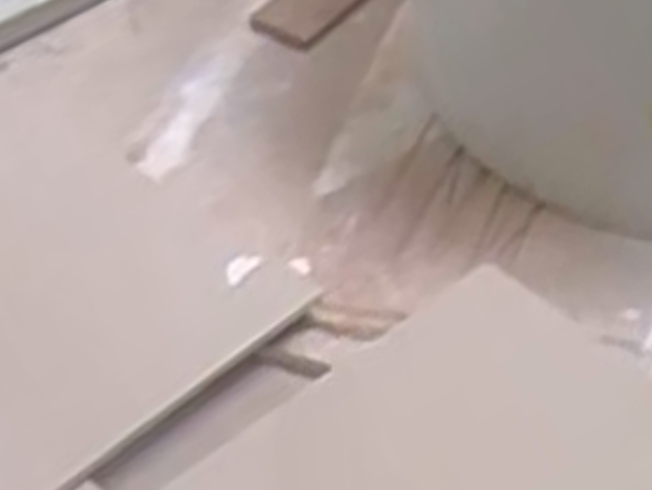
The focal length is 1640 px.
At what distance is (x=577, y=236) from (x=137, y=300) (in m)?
0.204

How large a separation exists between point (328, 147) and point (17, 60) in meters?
0.179

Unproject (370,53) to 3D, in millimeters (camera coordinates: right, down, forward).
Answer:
(23, -98, 854)

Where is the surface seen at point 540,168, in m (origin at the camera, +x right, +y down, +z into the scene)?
(0.099, -0.035, 0.776)

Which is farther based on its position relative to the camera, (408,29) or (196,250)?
(408,29)

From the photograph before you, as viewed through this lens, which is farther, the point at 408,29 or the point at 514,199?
the point at 408,29

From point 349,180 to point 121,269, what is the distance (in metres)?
0.121

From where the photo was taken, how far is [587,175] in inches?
29.85

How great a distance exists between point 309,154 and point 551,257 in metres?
0.131

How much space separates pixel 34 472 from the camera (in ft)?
2.205

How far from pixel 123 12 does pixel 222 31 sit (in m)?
0.070

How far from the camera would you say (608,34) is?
707mm

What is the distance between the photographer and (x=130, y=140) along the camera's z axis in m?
0.807

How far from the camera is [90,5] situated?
90.2cm

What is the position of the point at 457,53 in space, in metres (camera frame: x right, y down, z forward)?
(0.062, -0.090, 0.788)

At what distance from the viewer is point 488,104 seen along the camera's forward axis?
0.786m

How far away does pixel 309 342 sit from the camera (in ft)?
2.362

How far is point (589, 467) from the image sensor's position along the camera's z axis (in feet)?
7.896

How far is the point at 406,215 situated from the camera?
76.4 cm

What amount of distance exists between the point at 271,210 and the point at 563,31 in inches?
6.10
